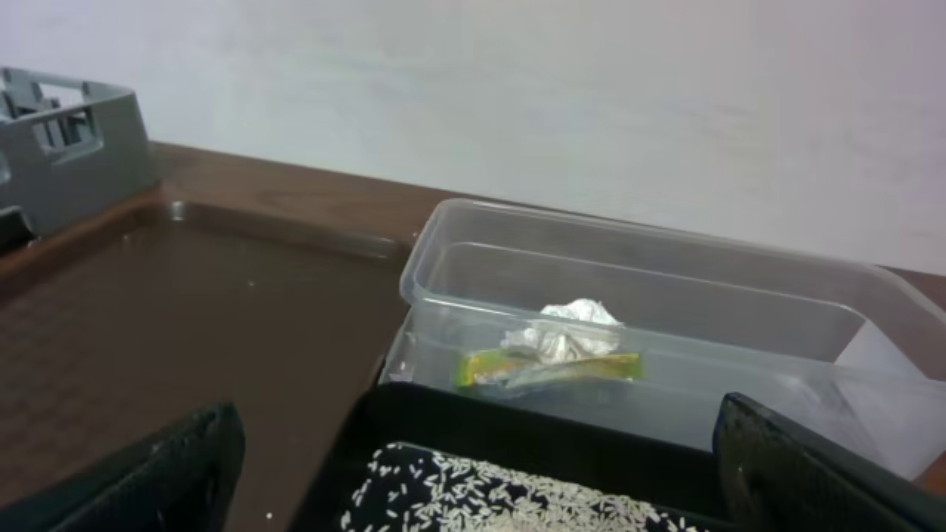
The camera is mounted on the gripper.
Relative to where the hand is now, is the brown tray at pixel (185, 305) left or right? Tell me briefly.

left

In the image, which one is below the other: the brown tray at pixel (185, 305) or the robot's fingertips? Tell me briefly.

The robot's fingertips appear below the brown tray at pixel (185, 305) in the image.

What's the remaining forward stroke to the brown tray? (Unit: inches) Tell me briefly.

Estimated 9.8in.

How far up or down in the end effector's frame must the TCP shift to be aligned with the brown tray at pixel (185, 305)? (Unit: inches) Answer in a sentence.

Move 4.4in down.

